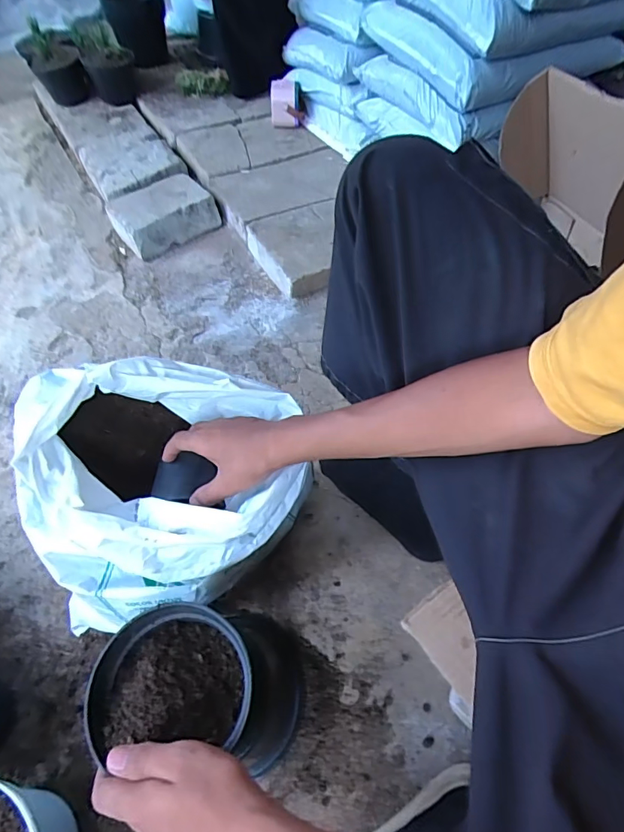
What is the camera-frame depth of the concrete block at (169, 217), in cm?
98.8
